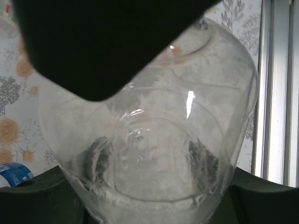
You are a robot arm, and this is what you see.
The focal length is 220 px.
Query: how far away is the spot at (x=218, y=47) from the camera in this shot
A) 16.1 centimeters
B) 33.6 centimeters
C) 70.3 centimeters
Result: B
Query: At what distance from the camera does the spot at (x=281, y=14) appear?
A) 34.8 centimeters
B) 19.3 centimeters
Result: A
Query: How far from the camera would you say the spot at (x=35, y=102) is?
A) 56.4 centimeters
B) 92.8 centimeters
C) 34.2 centimeters
D) 152.9 centimeters
Result: C
